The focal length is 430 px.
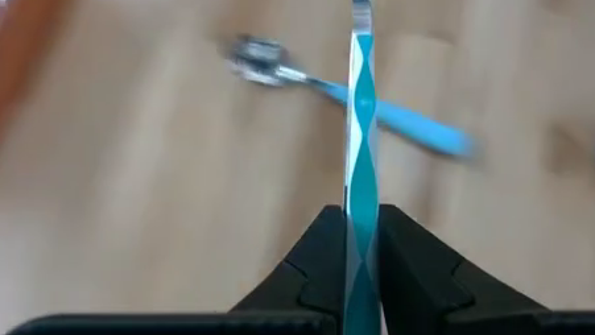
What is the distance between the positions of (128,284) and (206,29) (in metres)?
0.164

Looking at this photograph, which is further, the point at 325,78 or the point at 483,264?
the point at 325,78

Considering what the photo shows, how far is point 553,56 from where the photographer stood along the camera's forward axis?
0.822 ft

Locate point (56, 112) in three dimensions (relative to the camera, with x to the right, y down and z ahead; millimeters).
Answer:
(-153, -35, 280)

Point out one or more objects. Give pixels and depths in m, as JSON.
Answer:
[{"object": "spoon", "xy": [360, 69], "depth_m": 0.109}]

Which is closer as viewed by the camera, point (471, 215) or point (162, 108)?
point (471, 215)

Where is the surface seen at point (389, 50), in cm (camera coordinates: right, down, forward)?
(5.8, -7.4, 26.4)

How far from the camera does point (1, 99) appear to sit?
0.891 ft

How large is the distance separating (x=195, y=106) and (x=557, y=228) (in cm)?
22.2

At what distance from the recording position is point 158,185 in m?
0.259

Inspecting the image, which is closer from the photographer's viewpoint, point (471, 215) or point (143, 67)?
point (471, 215)

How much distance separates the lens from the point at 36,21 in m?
0.275

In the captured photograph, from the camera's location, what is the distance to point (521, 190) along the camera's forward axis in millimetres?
233

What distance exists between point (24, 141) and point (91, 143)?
0.145 feet

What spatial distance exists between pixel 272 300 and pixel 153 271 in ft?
0.668

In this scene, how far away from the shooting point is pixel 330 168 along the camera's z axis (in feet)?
0.818

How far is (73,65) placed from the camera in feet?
0.943

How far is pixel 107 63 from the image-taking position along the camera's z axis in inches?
11.21
